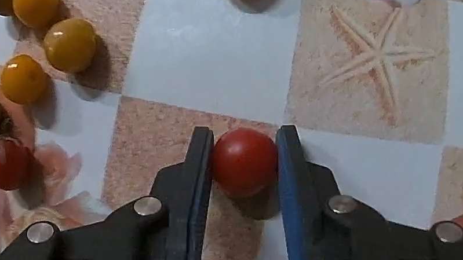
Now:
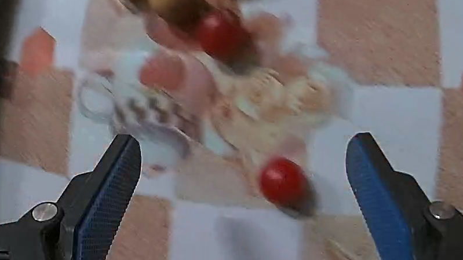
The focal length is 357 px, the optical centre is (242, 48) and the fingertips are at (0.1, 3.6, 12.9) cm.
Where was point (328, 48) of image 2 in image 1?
[112, 205]
